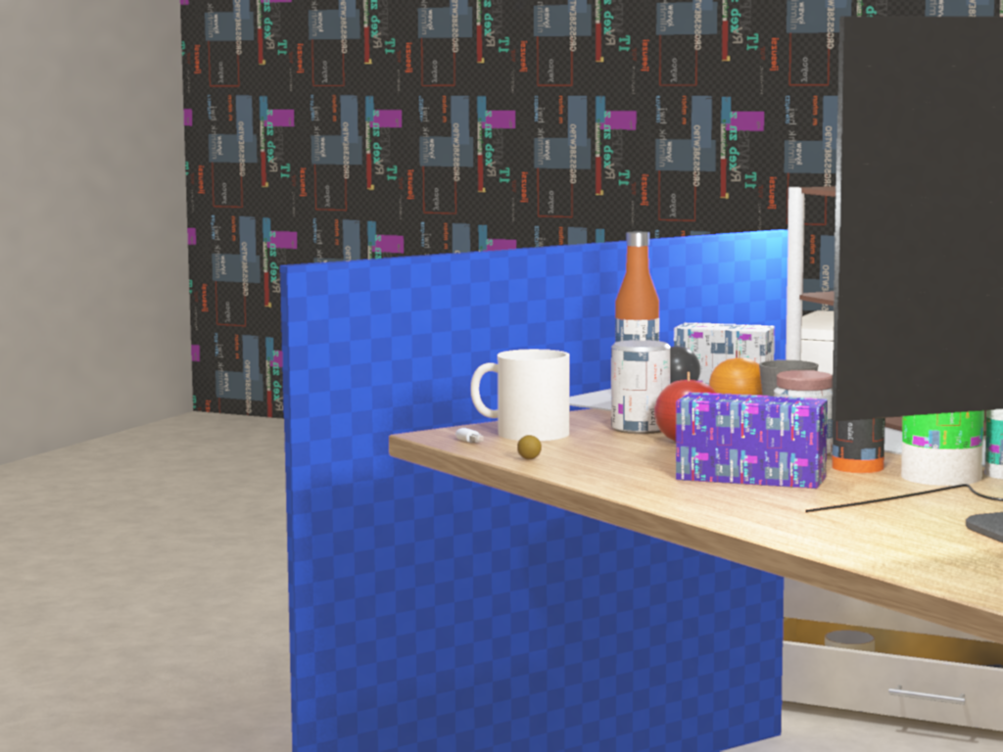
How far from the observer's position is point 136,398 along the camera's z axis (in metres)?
6.062

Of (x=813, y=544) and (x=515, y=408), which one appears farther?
(x=515, y=408)

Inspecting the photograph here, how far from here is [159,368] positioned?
20.210ft

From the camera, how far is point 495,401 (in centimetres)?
282.7

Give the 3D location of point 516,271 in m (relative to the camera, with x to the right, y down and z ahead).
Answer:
(0.022, -0.151, 2.819)

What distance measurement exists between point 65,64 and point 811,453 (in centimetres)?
400.6

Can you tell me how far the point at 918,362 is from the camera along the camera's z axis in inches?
71.06

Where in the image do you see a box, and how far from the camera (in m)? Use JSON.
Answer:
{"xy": [751, 440], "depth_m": 2.133}

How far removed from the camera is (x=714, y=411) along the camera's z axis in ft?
7.026

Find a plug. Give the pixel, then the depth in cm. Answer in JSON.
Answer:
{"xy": [468, 436], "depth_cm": 238.6}

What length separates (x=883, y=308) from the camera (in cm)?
178.5

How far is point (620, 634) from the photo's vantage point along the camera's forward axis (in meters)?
3.018

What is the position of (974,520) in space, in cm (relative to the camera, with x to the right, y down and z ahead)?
(46.9, 14.3, 192.6)

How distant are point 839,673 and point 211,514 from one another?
2.044 m

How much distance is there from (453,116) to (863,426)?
146.60 inches

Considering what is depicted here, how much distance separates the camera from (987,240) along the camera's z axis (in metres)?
1.810

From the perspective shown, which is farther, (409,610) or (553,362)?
(409,610)

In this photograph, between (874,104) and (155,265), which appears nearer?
(874,104)

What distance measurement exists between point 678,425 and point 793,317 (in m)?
0.514
